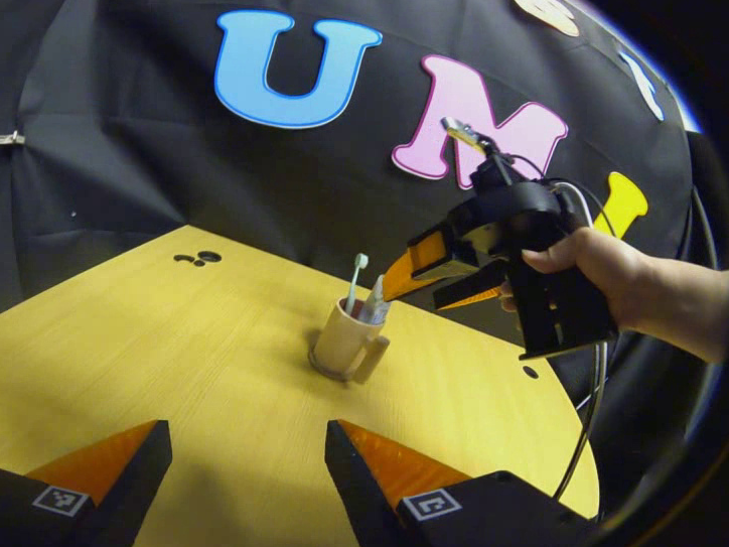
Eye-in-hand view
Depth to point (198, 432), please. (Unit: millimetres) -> 249
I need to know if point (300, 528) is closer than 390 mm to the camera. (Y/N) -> Y
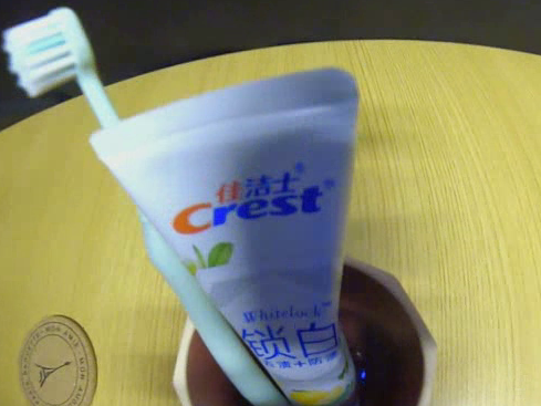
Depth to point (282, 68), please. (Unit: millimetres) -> 313
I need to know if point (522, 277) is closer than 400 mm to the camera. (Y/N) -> Y
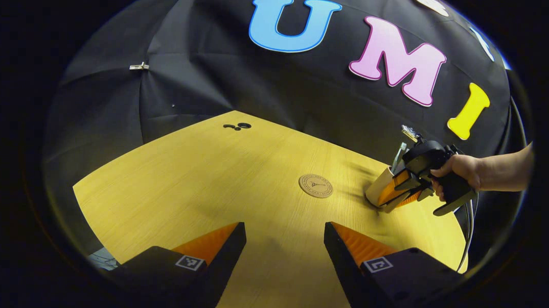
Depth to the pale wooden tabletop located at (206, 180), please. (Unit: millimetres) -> 306
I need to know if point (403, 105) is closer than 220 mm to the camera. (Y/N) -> N
